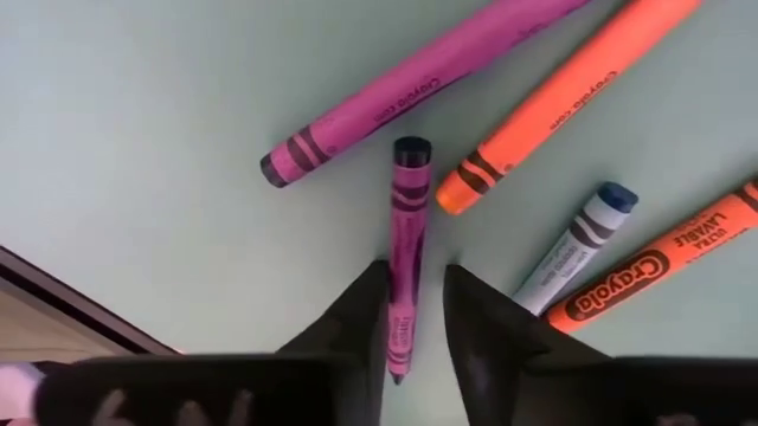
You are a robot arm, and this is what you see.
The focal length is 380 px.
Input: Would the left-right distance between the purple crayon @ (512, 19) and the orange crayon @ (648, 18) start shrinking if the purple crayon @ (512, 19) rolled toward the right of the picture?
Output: yes
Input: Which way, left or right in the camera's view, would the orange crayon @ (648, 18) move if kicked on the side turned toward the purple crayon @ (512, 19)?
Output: right
